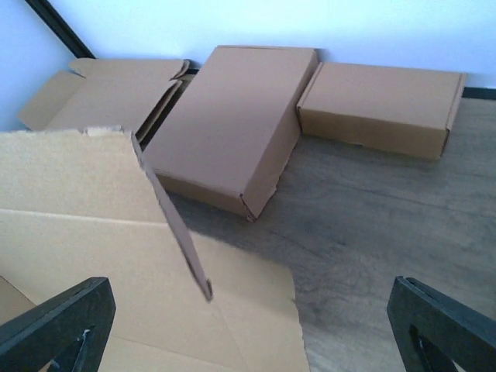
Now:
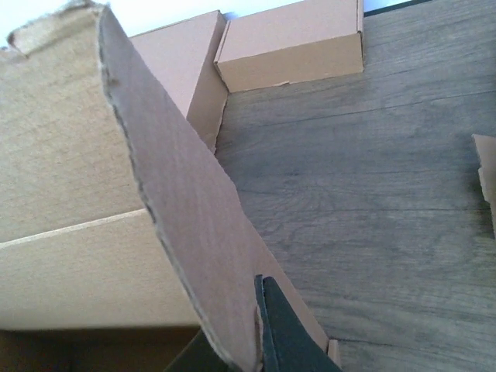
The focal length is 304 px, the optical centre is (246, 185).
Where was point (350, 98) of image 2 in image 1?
[417, 184]
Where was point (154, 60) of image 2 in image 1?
[241, 83]
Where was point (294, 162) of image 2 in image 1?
[345, 231]
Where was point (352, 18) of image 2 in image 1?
[444, 111]
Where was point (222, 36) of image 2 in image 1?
[311, 77]
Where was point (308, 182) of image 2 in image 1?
[352, 256]
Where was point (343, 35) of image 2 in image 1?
[430, 126]
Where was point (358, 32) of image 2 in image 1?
[446, 130]
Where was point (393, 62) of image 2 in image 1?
[471, 161]
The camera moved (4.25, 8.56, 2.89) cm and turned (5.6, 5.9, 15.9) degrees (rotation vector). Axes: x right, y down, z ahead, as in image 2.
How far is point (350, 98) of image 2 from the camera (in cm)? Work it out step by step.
Same point in image 1: (417, 184)
Lens distortion: small
With the camera's turn undone = (417, 184) rotated by (-5.6, -5.9, -15.9) degrees = (375, 172)
Parallax in y = 172 - 98 = 74 px
Pixels from centre = 172 - 185 = -13 px
Depth = (focal length * move down - pixels from centre * move ahead) / parallax = (304 * 8.56 - (-13) * 2.89) / 74 = (2602.24 - (-37.57)) / 74 = 2639.81 / 74 = 35.7 cm
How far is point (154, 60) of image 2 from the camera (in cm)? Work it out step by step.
Same point in image 1: (241, 83)
Lens distortion: small
With the camera's turn undone = (241, 83) rotated by (-5.6, -5.9, -15.9) degrees = (187, 123)
Parallax in y = 123 - 60 = 63 px
Pixels from centre = 123 - 185 = -62 px
Depth = (focal length * move down - pixels from centre * move ahead) / parallax = (304 * 8.56 - (-62) * 2.89) / 63 = (2602.24 - (-179.18)) / 63 = 2781.42 / 63 = 44.1 cm
